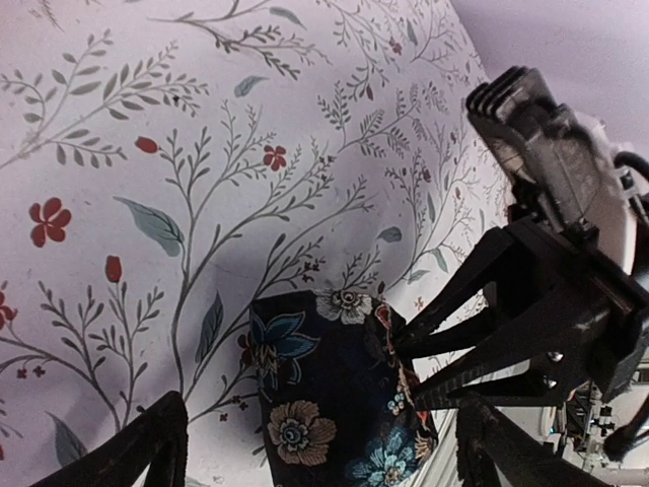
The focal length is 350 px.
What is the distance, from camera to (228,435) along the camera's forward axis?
0.128 m

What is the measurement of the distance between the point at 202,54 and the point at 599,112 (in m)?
0.599

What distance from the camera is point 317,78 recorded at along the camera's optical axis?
18.9 centimetres

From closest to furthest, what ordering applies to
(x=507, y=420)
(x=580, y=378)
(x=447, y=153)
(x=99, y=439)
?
(x=507, y=420) → (x=99, y=439) → (x=580, y=378) → (x=447, y=153)

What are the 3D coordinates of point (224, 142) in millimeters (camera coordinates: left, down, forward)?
(43, -42, 144)

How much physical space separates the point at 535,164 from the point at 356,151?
128mm

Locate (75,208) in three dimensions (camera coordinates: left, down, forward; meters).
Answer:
(0.086, -0.011, 0.100)

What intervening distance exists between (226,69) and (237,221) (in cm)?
7.4

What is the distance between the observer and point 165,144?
126 millimetres

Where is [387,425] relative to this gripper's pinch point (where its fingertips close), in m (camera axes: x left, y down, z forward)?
(-0.022, 0.010, 0.009)

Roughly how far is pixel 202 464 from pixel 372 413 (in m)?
0.077

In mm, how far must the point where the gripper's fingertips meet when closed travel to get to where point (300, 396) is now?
15

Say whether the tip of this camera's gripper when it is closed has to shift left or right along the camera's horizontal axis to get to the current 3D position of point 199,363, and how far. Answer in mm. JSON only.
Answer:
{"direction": "left", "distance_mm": 49}

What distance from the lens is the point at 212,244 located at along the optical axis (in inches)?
5.37

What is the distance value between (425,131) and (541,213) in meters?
0.181

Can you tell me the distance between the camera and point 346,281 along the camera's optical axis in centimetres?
18.6

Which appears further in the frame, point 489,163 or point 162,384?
point 489,163

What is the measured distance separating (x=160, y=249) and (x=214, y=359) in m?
0.049

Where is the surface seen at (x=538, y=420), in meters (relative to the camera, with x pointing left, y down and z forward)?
(-0.399, 0.333, 0.488)

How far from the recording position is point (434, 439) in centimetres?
11.7

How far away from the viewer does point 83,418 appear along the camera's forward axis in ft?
0.299

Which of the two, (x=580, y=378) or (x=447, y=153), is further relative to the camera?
(x=447, y=153)

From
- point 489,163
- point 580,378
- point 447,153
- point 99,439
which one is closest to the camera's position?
point 99,439

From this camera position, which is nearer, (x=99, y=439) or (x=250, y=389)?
(x=99, y=439)

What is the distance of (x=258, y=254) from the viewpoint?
0.494 feet

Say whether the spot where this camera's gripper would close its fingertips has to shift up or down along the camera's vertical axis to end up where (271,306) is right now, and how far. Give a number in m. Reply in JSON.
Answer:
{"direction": "up", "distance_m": 0.027}

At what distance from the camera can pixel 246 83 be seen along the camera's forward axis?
0.509 feet
